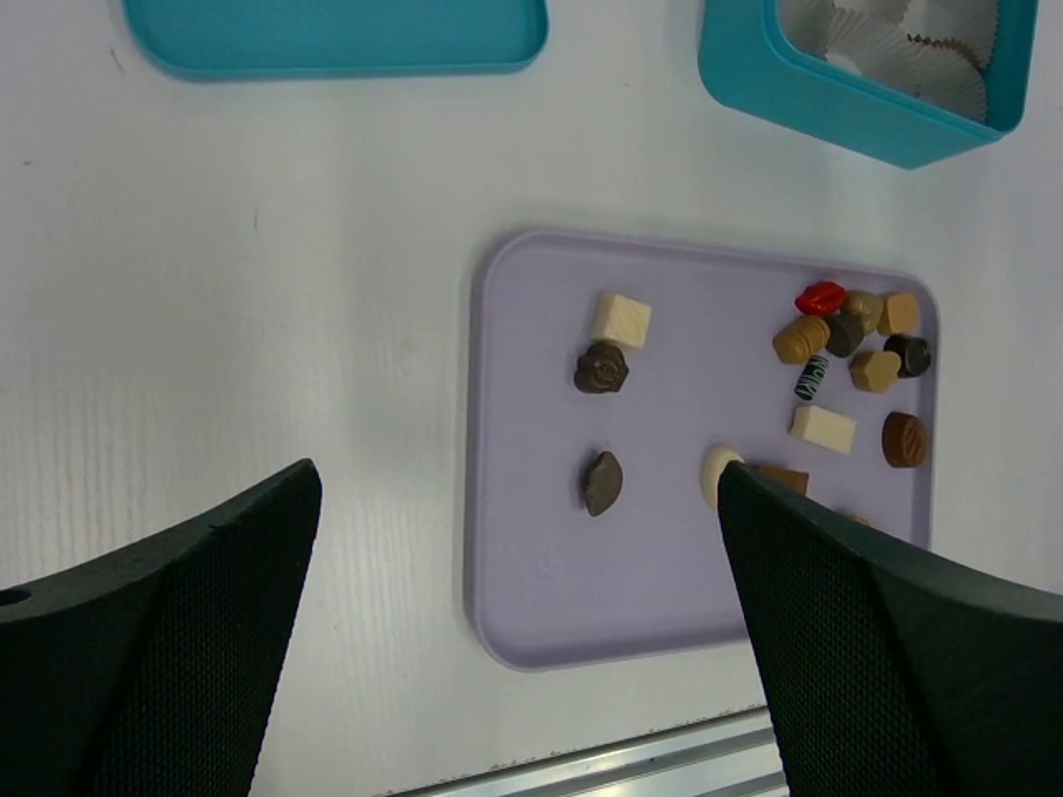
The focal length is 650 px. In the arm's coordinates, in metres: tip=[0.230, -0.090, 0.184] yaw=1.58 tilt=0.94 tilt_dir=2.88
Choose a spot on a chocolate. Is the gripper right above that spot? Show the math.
Chocolate: pixel (603, 372)
Going straight down, the gripper lands at: (399, 445)
Gap right in the image: about 0.097 m
Gap up in the image: about 0.034 m
Image right, in the arm's axes = (cos(yaw), sin(yaw)) = (cos(1.58), sin(1.58)) = (-0.009, 1.000)
Image up, in the arm's axes = (-sin(yaw), cos(yaw)) = (-1.000, -0.009)
Move = gap right * image right + gap up * image up = 0.097 * (-0.009, 1.000) + 0.034 * (-1.000, -0.009) = (-0.035, 0.097) m
Target = tip + move = (0.230, -0.090) + (-0.035, 0.097) = (0.195, 0.007) m
Length of the move = sqrt((-0.035)^2 + 0.097^2) = 0.103 m
Lined up (within 0.02 m)? 0.103 >= 0.02, so no
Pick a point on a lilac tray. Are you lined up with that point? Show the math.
Lilac tray: pixel (570, 588)
Going straight down, the gripper lands at: (399, 445)
Gap right in the image: about 0.088 m
Gap up in the image: about -0.077 m
Image right, in the arm's axes = (cos(yaw), sin(yaw)) = (cos(1.58), sin(1.58)) = (-0.009, 1.000)
Image up, in the arm's axes = (-sin(yaw), cos(yaw)) = (-1.000, -0.009)
Move = gap right * image right + gap up * image up = 0.088 * (-0.009, 1.000) + (-0.077) * (-1.000, -0.009) = (0.076, 0.089) m
Target = tip + move = (0.230, -0.090) + (0.076, 0.089) = (0.306, -0.001) m
Length of the move = sqrt(0.076^2 + 0.089^2) = 0.117 m
Lined up (within 0.02 m)? 0.117 >= 0.02, so no
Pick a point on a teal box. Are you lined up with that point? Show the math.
Teal box: pixel (751, 67)
Going straight down, the gripper lands at: (399, 445)
Gap right in the image: about 0.173 m
Gap up in the image: about 0.192 m
Image right, in the arm's axes = (cos(yaw), sin(yaw)) = (cos(1.58), sin(1.58)) = (-0.009, 1.000)
Image up, in the arm's axes = (-sin(yaw), cos(yaw)) = (-1.000, -0.009)
Move = gap right * image right + gap up * image up = 0.173 * (-0.009, 1.000) + 0.192 * (-1.000, -0.009) = (-0.194, 0.171) m
Target = tip + move = (0.230, -0.090) + (-0.194, 0.171) = (0.036, 0.081) m
Length of the move = sqrt((-0.194)^2 + 0.171^2) = 0.259 m
Lined up (within 0.02 m)? 0.259 >= 0.02, so no
